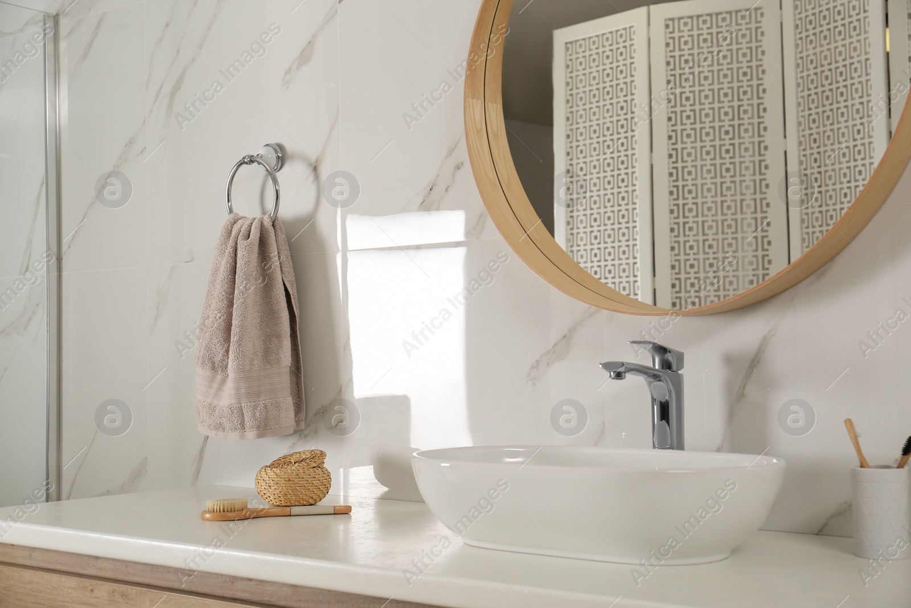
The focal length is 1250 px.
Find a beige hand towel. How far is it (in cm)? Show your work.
Pixel: (250, 335)
Endpoints: (248, 437), (253, 219)
Size in pixels = √((253 − 248)² + (437 − 219)²) = 218 px
Actual size ≈ 35.6 cm
Depth = focal length × actual size ÷ size in pixels = 1250 × 35.6 ÷ 218 = 204.1 cm
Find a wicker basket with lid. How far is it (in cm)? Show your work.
Pixel: (294, 478)
Endpoints: (256, 489), (328, 470)
Size in pixels = √((328 − 256)² + (489 − 470)²) = 74 px
Actual size ≈ 11.0 cm
Depth = focal length × actual size ÷ size in pixels = 1250 × 11.0 ÷ 74 = 185.8 cm
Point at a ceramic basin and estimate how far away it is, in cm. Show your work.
Pixel: (600, 501)
Endpoints: (420, 489), (770, 506)
Size in pixels = √((770 − 420)² + (506 − 489)²) = 350 px
Actual size ≈ 41.5 cm
Depth = focal length × actual size ÷ size in pixels = 1250 × 41.5 ÷ 350 = 148.2 cm
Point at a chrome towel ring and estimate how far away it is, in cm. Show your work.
Pixel: (267, 163)
Endpoints: (230, 214), (277, 144)
Size in pixels = √((277 − 230)² + (214 − 144)²) = 84 px
Actual size ≈ 14.5 cm
Depth = focal length × actual size ÷ size in pixels = 1250 × 14.5 ÷ 84 = 215.8 cm
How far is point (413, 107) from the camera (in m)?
1.994
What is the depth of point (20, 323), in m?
2.412
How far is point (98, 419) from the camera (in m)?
2.366
